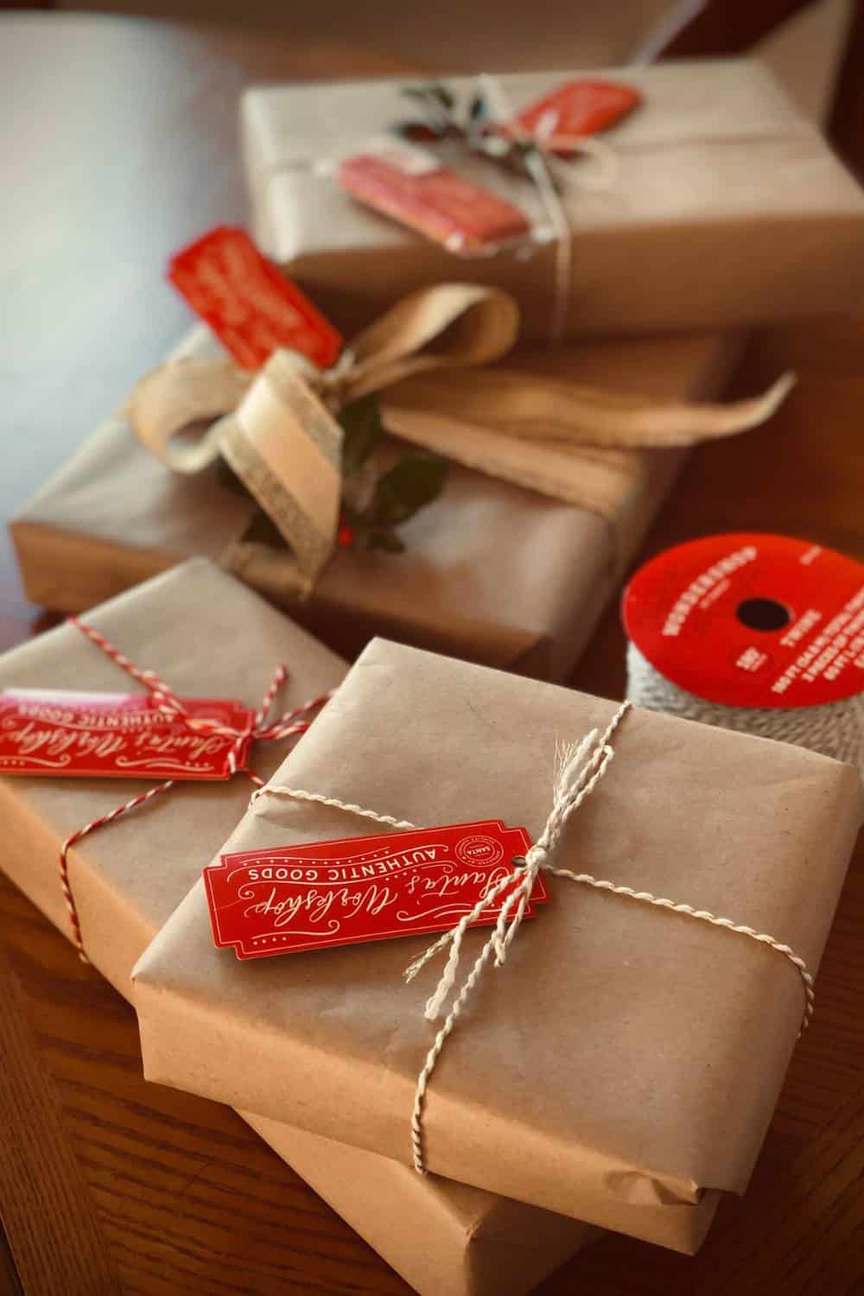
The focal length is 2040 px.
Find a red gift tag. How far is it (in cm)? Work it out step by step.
Pixel: (362, 886)
Edge pixels: (212, 912), (540, 879)
Span in the image = √((540 - 212)² + (912 - 879)²) = 330 px
Physical span ≈ 8.7 cm
Distance = focal length × physical span / span in the image = 2040 × 8.7 / 330 = 53.8 cm
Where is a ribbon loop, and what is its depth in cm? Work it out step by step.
Pixel: (419, 412)
Edge pixels: (134, 428), (786, 391)
Span in the image = √((786 - 134)² + (428 - 391)²) = 653 px
Physical span ≈ 25.0 cm
Distance = focal length × physical span / span in the image = 2040 × 25.0 / 653 = 78.1 cm
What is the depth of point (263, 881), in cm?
53.9
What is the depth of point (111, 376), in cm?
89.3
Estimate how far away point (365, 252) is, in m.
0.805
